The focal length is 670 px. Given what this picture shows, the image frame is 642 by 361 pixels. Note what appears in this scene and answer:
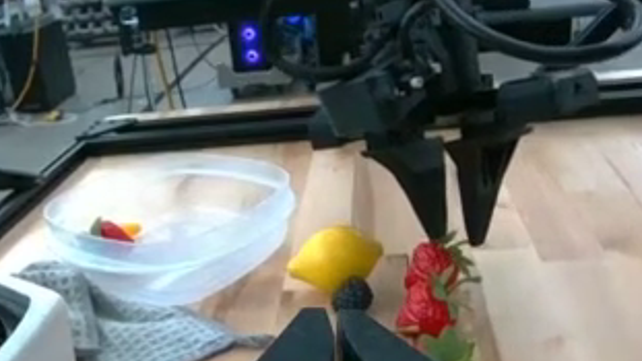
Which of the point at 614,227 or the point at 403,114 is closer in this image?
the point at 403,114

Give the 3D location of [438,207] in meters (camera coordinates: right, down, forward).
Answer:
(0.074, 0.018, 0.433)

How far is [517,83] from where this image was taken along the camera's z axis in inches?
14.38

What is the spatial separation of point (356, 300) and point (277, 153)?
0.349m

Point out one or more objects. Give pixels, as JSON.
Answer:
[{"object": "see-through tupperware", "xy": [168, 225]}]

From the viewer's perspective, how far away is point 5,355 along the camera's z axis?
16.6 cm

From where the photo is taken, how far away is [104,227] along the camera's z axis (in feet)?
1.545

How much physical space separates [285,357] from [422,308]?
27.6 centimetres

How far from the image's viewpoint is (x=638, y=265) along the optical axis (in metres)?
0.456

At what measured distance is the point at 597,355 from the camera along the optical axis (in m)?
0.368

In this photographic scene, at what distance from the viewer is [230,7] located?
1.143m

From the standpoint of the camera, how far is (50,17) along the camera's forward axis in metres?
3.935

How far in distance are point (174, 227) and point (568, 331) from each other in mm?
322

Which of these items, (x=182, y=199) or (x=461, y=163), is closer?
(x=461, y=163)

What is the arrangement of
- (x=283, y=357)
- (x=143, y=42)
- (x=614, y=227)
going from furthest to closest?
(x=143, y=42) → (x=614, y=227) → (x=283, y=357)

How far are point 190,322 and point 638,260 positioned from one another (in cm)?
30.2

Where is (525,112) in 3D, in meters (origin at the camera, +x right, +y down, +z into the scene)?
(0.107, -0.035, 0.364)

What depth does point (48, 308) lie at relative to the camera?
0.627 ft
